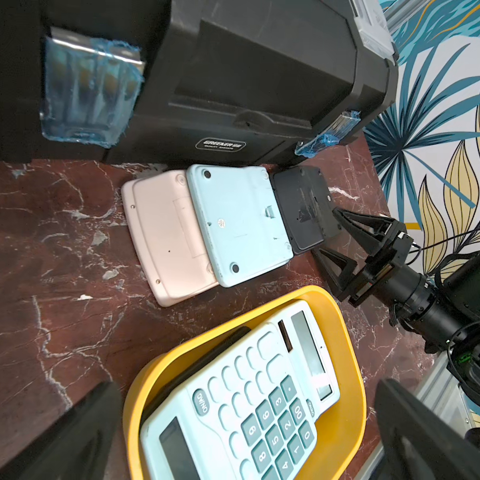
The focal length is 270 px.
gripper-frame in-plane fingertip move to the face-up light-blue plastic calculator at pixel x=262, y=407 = Right by 0.5 inches; down by 5.2 inches
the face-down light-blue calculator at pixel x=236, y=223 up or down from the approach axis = Down
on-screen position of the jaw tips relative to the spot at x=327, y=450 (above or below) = Above
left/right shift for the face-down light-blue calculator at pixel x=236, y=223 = Left by 0.4 inches
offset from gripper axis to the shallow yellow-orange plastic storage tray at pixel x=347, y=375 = Right by 4.7 inches; down by 7.3 inches
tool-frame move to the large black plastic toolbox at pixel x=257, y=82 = Right by 0.3 inches; up by 3.8 inches; forward by 6.8 inches
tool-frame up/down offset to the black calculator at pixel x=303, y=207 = Down by 1.6 inches
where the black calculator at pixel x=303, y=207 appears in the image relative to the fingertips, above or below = Above
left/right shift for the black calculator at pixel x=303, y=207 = Right by 3.1 inches
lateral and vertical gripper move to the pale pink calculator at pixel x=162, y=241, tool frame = Left by 3.1 inches; down by 1.1 inches
